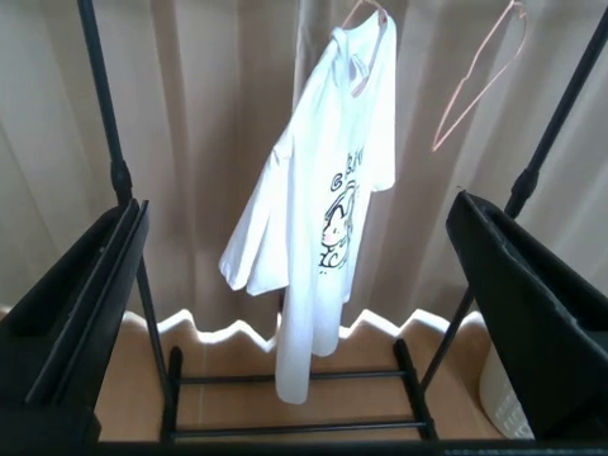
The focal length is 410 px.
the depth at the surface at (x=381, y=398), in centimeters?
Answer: 133.8 cm.
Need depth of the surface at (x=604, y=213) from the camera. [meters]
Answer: 1.261 m.
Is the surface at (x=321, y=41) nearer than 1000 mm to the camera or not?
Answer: Yes.
